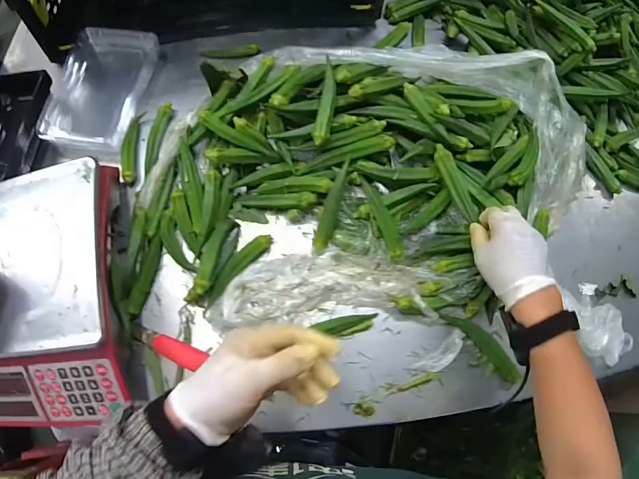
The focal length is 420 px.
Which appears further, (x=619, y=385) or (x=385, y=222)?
(x=619, y=385)

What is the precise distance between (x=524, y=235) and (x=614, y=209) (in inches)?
12.47

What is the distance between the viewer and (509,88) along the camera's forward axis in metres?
0.55

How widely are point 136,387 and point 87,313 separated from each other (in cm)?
13.5

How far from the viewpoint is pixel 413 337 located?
19.46 inches

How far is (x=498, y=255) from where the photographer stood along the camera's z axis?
1.283ft

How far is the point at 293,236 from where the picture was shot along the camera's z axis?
526 millimetres

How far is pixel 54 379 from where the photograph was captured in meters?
0.40

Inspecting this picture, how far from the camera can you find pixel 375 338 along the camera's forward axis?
49.0 cm

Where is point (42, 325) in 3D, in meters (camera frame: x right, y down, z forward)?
(-0.301, 0.094, 0.377)

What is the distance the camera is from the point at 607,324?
1.521 ft

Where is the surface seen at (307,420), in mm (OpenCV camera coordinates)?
(-15, 212, 460)

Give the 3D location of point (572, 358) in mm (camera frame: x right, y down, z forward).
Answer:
(224, 108, 314)

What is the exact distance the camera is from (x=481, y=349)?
481 mm

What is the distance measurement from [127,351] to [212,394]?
24.3 cm

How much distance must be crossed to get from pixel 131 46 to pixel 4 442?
56.09 inches

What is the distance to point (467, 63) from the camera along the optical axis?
0.52 m

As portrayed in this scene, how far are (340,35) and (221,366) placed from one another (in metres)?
0.57

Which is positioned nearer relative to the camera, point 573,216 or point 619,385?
point 573,216

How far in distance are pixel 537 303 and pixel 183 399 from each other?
0.32 meters
